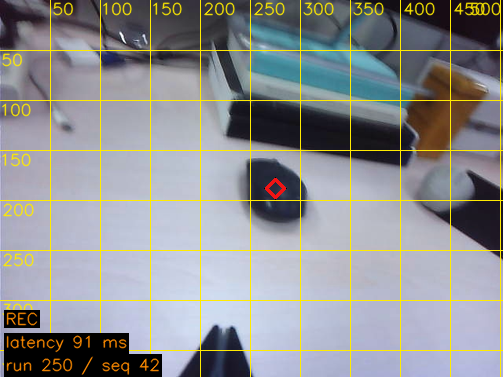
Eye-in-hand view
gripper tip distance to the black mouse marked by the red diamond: 0.249 metres
